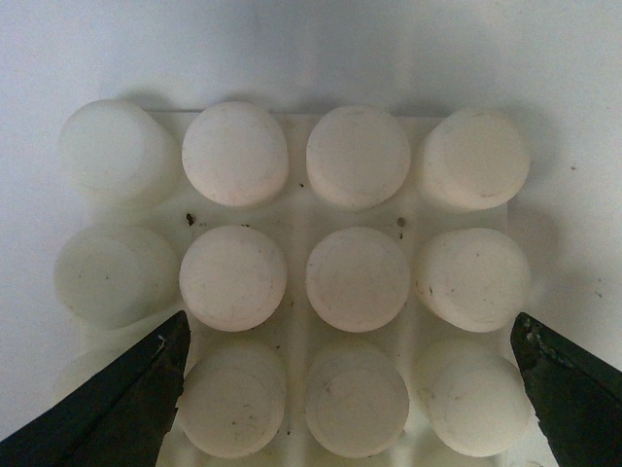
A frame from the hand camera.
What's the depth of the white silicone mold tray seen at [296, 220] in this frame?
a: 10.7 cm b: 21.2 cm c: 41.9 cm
a
